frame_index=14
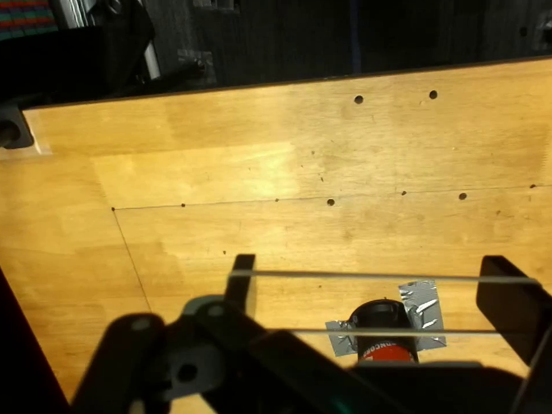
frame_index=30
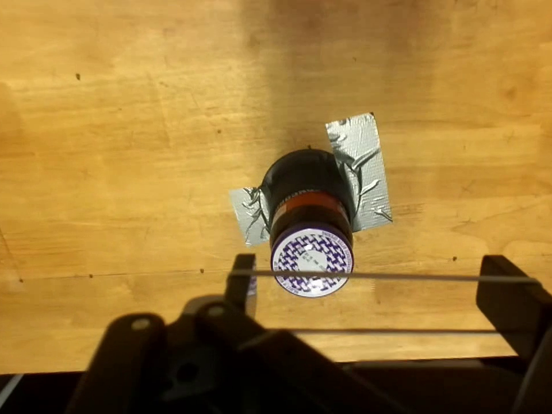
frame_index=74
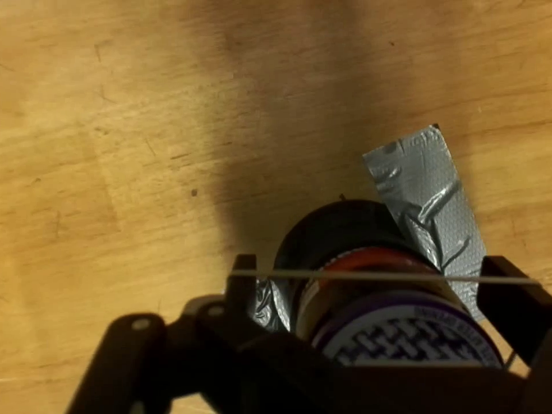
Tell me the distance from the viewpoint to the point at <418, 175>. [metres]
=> Around 0.25 meters.
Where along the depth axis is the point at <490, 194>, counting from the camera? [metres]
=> Around 0.25 meters.
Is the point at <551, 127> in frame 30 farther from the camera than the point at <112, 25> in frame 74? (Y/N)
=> Y.
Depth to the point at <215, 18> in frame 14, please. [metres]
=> Around 1.28 meters.
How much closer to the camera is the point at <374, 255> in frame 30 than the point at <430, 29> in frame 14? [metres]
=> 0.72 meters.
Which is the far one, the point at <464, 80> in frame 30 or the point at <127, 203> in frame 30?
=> The point at <127, 203> in frame 30.
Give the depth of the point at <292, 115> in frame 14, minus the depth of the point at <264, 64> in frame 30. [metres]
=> 0.09 meters.
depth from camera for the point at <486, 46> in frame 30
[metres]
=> Around 0.37 meters.
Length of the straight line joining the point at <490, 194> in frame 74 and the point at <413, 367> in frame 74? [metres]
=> Around 0.19 meters.
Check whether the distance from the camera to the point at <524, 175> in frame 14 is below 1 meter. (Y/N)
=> Y.
